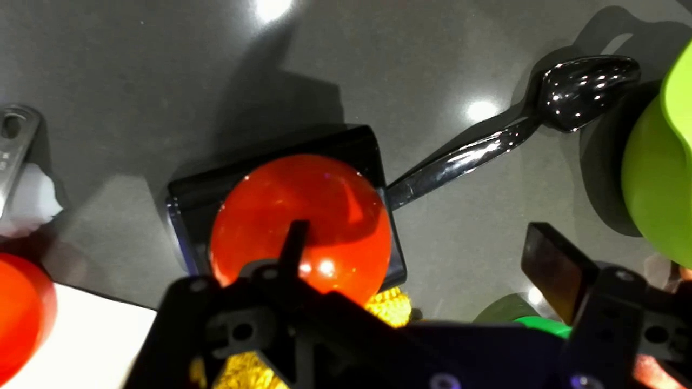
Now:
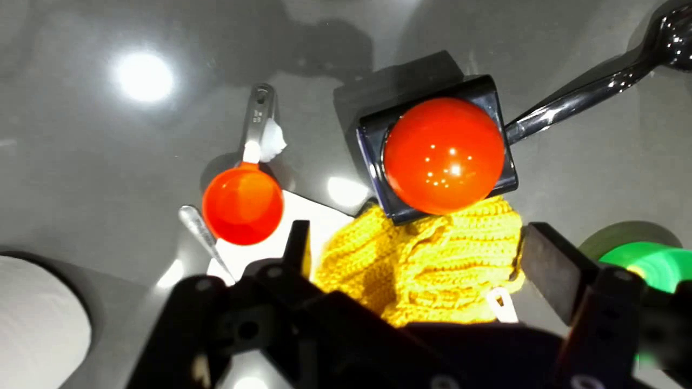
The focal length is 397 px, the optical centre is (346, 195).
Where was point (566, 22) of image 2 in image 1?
[452, 66]
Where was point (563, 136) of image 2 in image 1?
[451, 199]
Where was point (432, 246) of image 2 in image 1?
hidden
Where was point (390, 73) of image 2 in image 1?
[238, 108]
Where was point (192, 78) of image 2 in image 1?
out of view
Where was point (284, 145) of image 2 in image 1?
[58, 209]
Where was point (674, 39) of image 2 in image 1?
[554, 96]
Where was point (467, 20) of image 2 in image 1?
[342, 49]
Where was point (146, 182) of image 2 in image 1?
out of view
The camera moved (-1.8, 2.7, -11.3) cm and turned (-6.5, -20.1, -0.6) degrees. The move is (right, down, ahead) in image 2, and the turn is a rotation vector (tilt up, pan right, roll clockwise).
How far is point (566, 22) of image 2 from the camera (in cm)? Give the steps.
In image 1: (452, 66)
Lens distortion: small
Without the rotation = (452, 66) rotated by (6.5, 20.1, 0.6) degrees = (638, -14)
Disparity in x = 638 - 566 = 72 px
Pixels from centre = 638 - 346 = 292 px
Depth = (focal length * move right - pixels from centre * move ahead) / disparity = (397 * (-1.8) - 292 * (-11.3)) / 72 = (-714.6 - (-3299.6)) / 72 = 2585 / 72 = 35.9 cm
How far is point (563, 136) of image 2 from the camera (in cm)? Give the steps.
In image 1: (451, 199)
Lens distortion: small
Without the rotation = (451, 199) rotated by (6.5, 20.1, 0.6) degrees = (625, 152)
Disparity in x = 625 - 563 = 62 px
Pixels from centre = 625 - 346 = 279 px
Depth = (focal length * move right - pixels from centre * move ahead) / disparity = (397 * (-1.8) - 279 * (-11.3)) / 62 = (-714.6 - (-3152.7)) / 62 = 2438.1 / 62 = 39.3 cm
